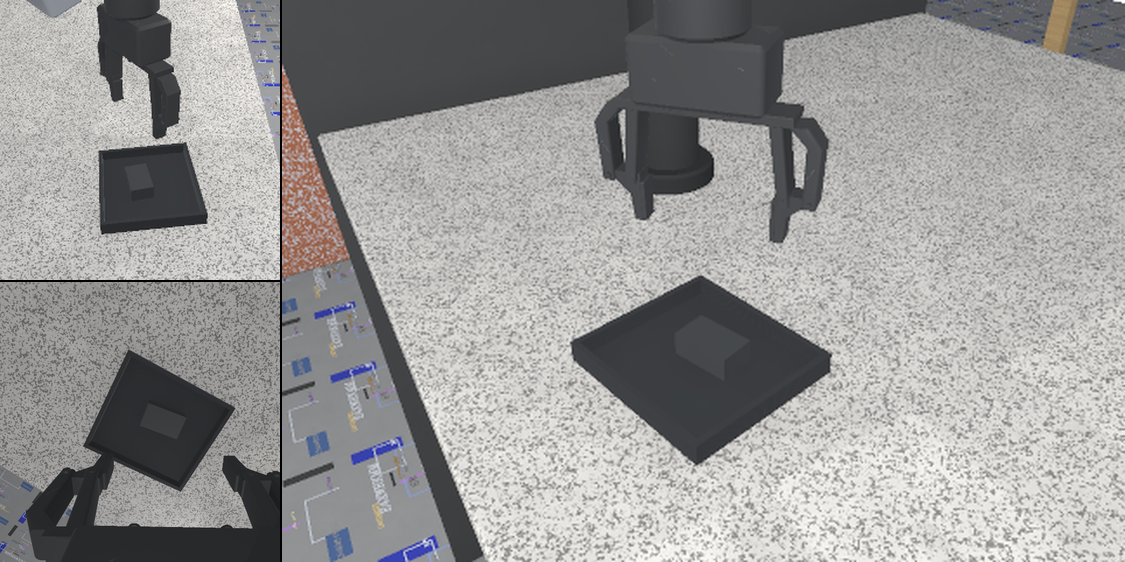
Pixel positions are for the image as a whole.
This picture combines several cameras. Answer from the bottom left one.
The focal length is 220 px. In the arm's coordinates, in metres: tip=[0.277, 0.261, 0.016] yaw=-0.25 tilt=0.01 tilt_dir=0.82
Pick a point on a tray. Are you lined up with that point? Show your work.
Tray: at (146, 443)
Going straight down, the gripper lands at: (163, 424)
Gap right in the picture: about -0.019 m
Gap up in the picture: about -0.031 m
Picture right, in the arm's axes = (cos(yaw), sin(yaw)) = (cos(-0.25), sin(-0.25)) = (0.969, -0.247)
Picture up, in the arm's axes = (-sin(yaw), cos(yaw)) = (0.247, 0.969)
Move = gap right * picture right + gap up * picture up = -0.019 * (0.969, -0.247) + (-0.031) * (0.247, 0.969) = (-0.026, -0.025) m
New position = tip + move = (0.277, 0.261) + (-0.026, -0.025) = (0.251, 0.236) m
Distance to move = sqrt((-0.026)^2 + (-0.025)^2) = 0.036 m
Lined up (within 0.02 m)? 0.036 >= 0.02, so no
